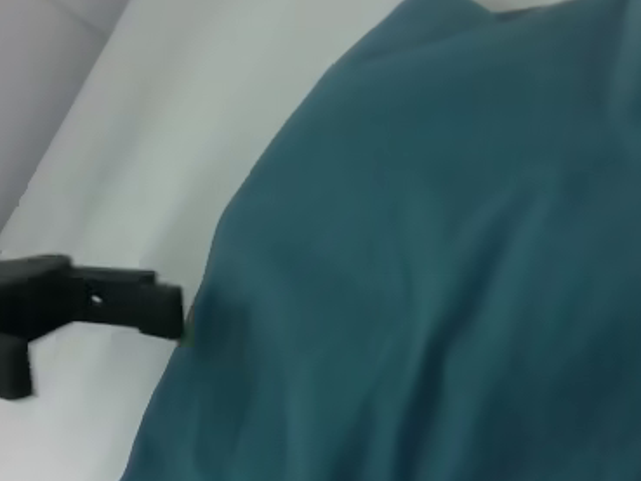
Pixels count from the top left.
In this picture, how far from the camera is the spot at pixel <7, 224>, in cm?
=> About 83.8 centimeters
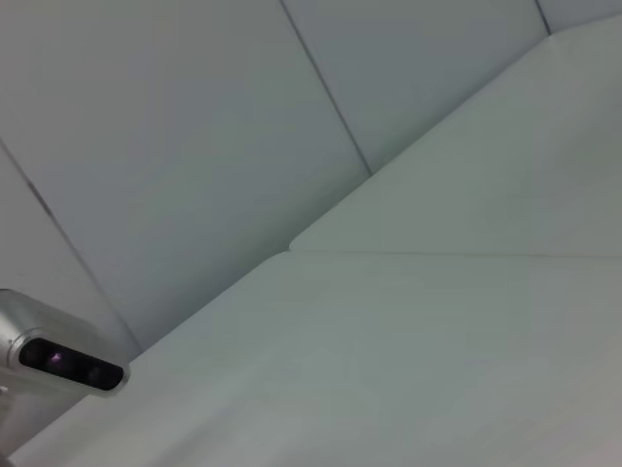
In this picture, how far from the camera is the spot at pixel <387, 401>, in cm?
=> About 56.3 centimeters
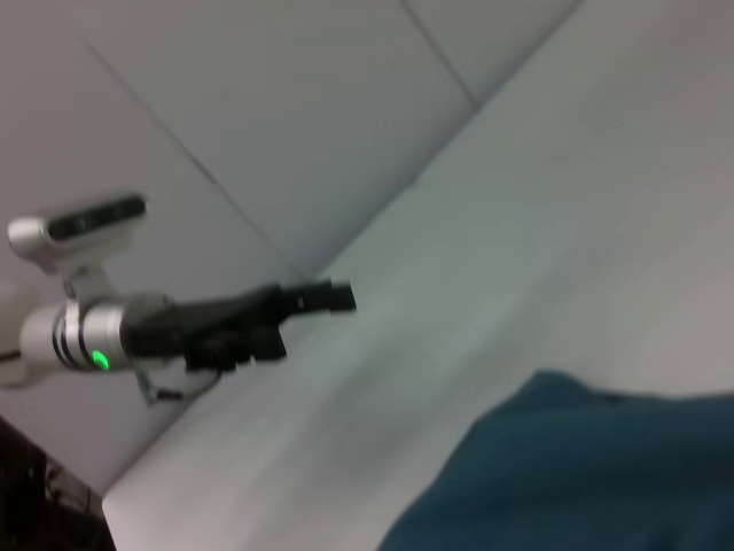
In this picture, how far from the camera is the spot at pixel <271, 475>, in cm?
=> About 62.4 centimeters
